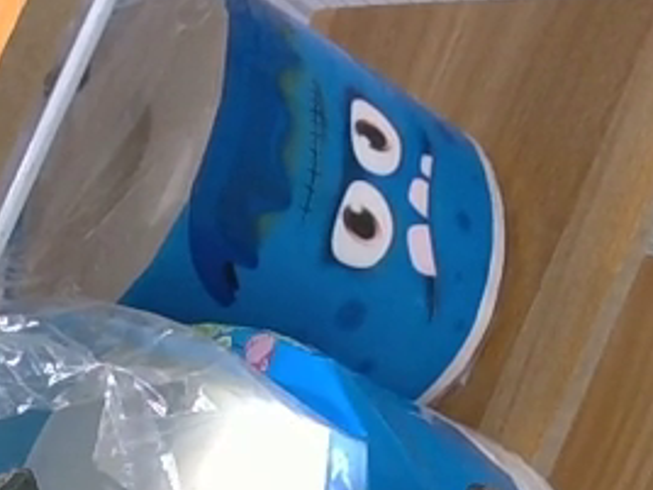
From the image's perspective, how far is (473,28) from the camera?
33.8 cm

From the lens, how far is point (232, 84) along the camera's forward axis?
22.5 cm

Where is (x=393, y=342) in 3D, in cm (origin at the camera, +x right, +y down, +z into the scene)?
(1.8, 2.6, 25.7)

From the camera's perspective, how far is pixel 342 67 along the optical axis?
0.853ft

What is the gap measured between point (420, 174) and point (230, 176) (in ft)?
0.21

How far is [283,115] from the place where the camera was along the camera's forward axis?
0.766 ft

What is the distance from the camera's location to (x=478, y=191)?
0.28 meters

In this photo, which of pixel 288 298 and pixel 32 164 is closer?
pixel 32 164

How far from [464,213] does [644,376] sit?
28.0 centimetres

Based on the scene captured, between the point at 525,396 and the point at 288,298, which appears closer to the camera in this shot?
the point at 288,298

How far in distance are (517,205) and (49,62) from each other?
164 millimetres

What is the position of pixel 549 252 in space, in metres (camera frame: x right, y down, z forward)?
(0.063, 0.003, 0.276)

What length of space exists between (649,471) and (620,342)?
76mm

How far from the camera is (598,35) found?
0.30 m

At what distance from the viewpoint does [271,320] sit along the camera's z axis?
9.38 inches

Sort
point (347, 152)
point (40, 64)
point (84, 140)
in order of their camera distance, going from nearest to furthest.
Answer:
point (40, 64)
point (84, 140)
point (347, 152)

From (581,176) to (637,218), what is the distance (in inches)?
0.96

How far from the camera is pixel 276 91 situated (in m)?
0.23

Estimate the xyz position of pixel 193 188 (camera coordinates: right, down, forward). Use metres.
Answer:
(-0.030, -0.012, 0.217)

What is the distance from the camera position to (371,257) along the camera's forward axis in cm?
24.7

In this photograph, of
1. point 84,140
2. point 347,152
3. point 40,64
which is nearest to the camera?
point 40,64

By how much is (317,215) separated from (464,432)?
0.207 feet
